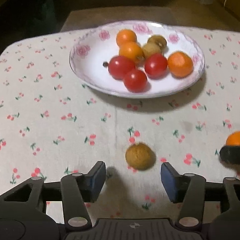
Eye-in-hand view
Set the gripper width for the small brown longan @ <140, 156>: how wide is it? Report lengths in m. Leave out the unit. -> 0.027
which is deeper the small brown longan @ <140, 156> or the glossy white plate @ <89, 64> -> glossy white plate
